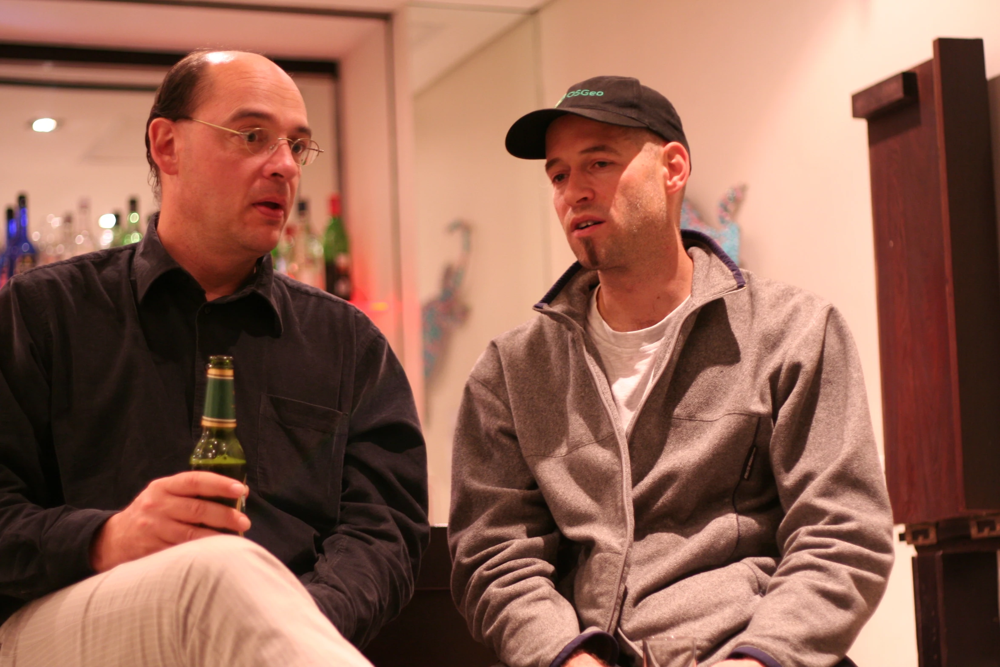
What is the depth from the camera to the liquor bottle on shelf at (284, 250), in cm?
450.0
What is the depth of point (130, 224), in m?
4.207
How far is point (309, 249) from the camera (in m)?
4.535
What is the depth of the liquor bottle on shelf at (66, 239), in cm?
419.9
